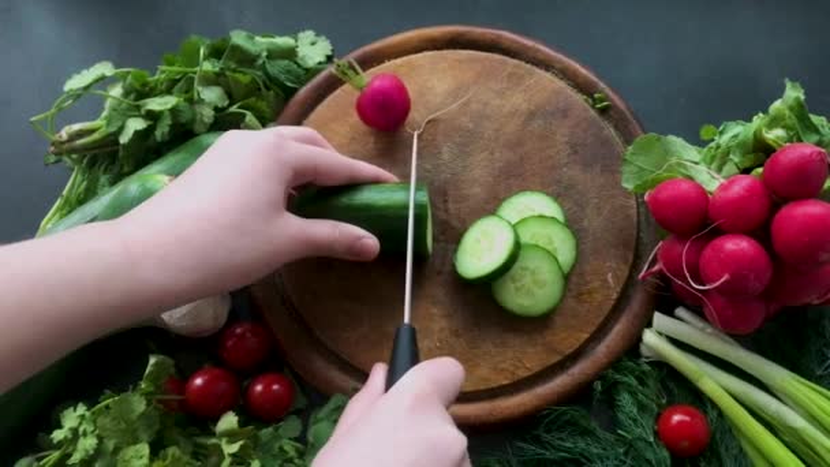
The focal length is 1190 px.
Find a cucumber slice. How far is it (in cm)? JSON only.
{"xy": [531, 283], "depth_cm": 73.2}
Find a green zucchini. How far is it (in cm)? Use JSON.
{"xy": [154, 167], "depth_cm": 76.3}
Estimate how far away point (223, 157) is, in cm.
67.4
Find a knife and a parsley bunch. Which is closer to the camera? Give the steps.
Knife: pixel (406, 329), depth ≈ 64.2 cm
Parsley bunch: pixel (174, 104), depth ≈ 75.9 cm
Compare the depths: 64.2 < 75.9
Closer to the camera: knife
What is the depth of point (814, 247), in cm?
65.5
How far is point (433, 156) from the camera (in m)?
0.773
